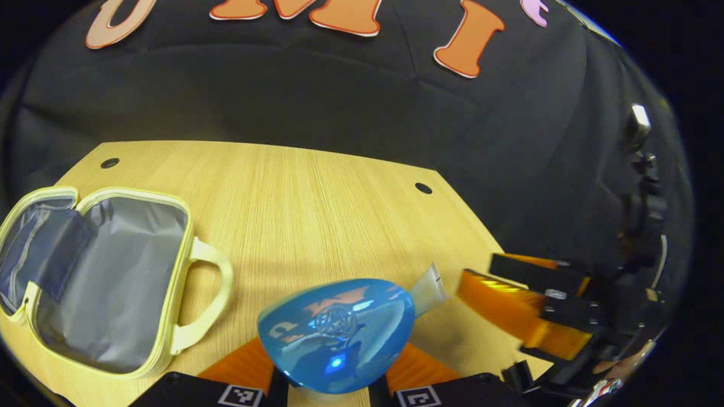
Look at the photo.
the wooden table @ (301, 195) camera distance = 44.6 cm
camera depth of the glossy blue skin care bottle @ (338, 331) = 9.0 cm
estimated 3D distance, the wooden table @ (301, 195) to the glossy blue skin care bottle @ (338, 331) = 38.0 cm
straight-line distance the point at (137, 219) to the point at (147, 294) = 14.8 cm
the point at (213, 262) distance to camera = 24.5 cm
